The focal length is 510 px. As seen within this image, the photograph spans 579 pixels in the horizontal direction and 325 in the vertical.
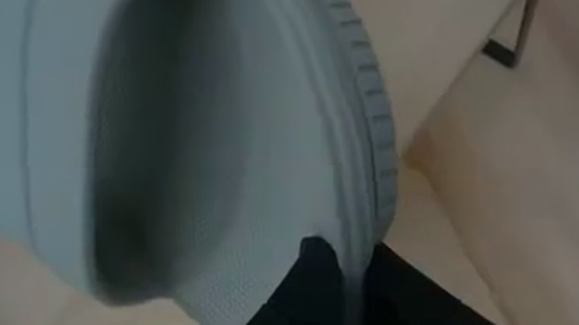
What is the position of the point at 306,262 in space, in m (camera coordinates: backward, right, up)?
(-0.090, 0.003, -0.018)

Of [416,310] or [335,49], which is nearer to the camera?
[416,310]

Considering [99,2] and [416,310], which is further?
[99,2]

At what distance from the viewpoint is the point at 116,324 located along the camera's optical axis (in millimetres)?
313

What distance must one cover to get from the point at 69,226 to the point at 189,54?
0.178 feet

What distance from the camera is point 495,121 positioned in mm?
363

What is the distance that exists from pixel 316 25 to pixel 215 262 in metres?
0.072

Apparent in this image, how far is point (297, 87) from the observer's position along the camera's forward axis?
107 millimetres

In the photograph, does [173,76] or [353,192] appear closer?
[353,192]

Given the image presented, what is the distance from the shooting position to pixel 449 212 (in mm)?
373

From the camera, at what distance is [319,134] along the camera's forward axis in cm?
10.1

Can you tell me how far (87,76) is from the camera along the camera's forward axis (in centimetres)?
11.4

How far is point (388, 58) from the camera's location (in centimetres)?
25.0

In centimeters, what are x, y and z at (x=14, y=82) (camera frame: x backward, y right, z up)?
(-12.6, -6.7, 2.0)

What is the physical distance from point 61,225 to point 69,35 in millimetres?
48

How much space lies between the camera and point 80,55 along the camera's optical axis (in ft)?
0.373

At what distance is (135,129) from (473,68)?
291mm
